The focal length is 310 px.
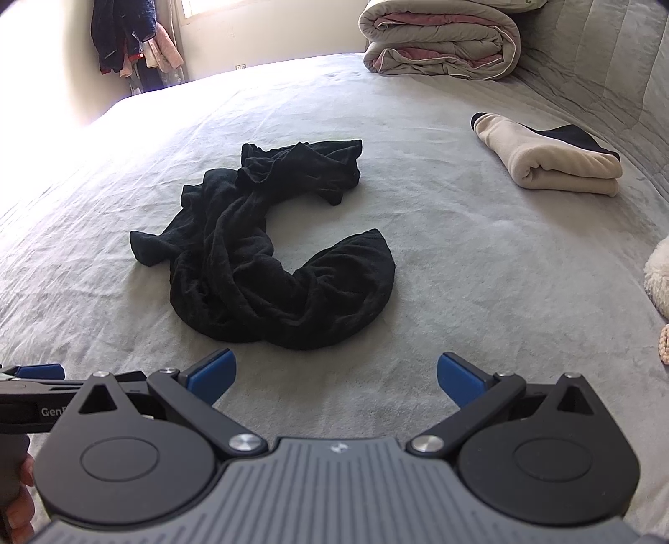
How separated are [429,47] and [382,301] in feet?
2.974

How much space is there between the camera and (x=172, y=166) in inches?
19.31

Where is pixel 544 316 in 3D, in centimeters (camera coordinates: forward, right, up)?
(21.8, 17.5, -3.2)

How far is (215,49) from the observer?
1.874 m

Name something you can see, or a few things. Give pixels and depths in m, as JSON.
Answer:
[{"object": "rolled duvet", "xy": [439, 42], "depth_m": 0.704}, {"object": "folded cream garment", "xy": [556, 163], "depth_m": 0.302}, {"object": "crumpled black garment", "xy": [259, 260], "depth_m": 0.237}, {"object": "grey bed", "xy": [481, 260], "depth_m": 0.268}]

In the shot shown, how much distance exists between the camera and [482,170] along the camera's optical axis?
1.227 feet

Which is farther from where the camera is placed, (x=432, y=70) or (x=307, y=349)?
(x=432, y=70)

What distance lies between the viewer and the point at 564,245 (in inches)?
10.53

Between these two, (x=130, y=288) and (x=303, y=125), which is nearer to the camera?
(x=130, y=288)

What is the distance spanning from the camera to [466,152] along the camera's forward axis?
0.409 metres

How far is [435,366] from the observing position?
203mm

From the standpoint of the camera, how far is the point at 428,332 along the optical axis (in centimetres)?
22.4

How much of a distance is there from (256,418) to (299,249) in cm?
16.6

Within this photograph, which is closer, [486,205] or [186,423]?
[186,423]

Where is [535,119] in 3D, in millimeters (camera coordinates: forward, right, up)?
(486, 412, 327)

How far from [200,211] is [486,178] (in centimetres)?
35.2

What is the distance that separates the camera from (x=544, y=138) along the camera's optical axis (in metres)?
0.332

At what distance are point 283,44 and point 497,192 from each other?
2381 mm
